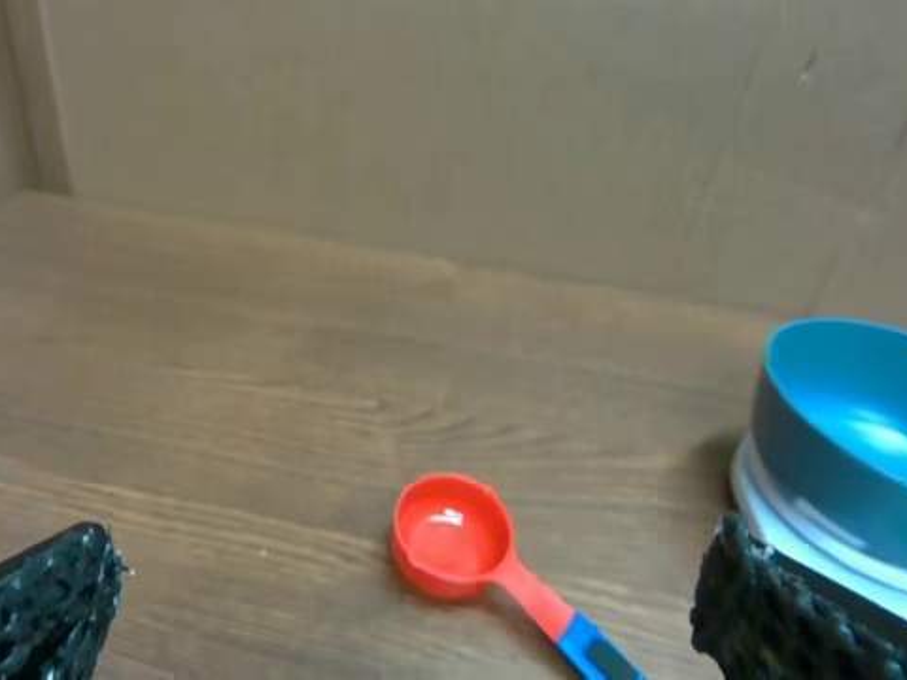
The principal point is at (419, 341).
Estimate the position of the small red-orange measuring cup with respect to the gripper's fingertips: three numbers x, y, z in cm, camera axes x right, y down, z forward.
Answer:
(1.9, 7.5, 24.5)
